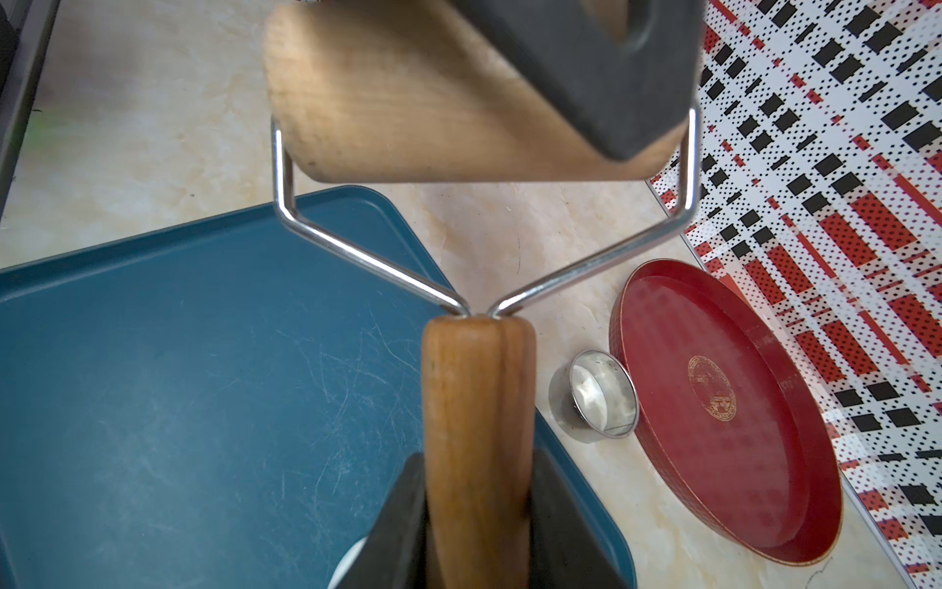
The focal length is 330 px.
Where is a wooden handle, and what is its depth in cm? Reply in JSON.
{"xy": [479, 352], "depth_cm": 7.0}
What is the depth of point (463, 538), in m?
0.071
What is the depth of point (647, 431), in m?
0.299
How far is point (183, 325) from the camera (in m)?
0.210
